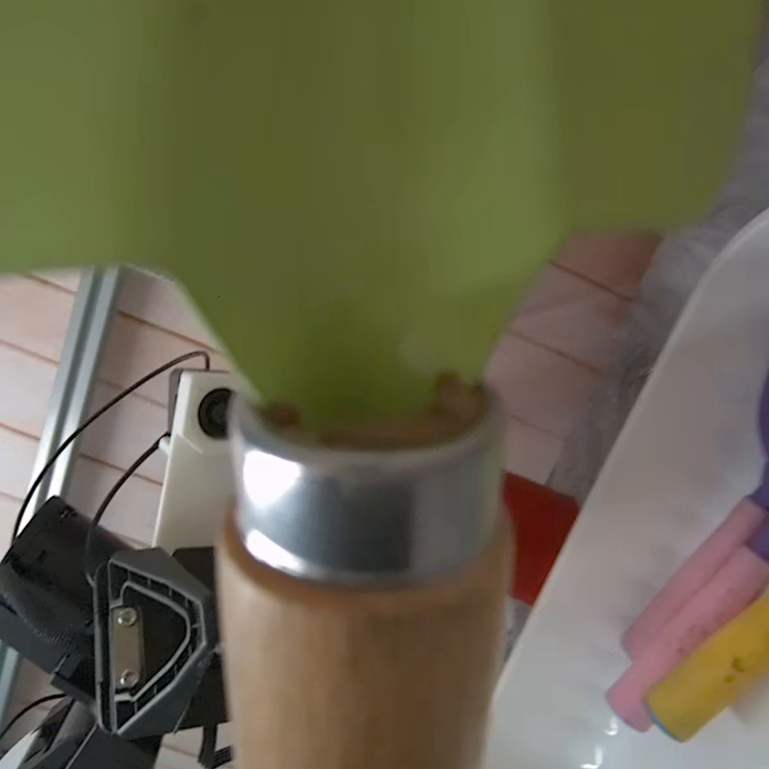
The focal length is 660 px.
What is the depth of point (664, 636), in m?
0.324
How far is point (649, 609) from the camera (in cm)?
34.7
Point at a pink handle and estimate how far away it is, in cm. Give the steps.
Pixel: (743, 520)
Edge pixels: (625, 649), (758, 505)
Size in the image = √((758 − 625)² + (649 − 505)²) = 196 px
Physical size ≈ 9.5 cm
Distance from the camera = focal length × physical size ÷ size in the image = 660 × 9.5 ÷ 196 = 32.0 cm
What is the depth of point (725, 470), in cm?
34.6
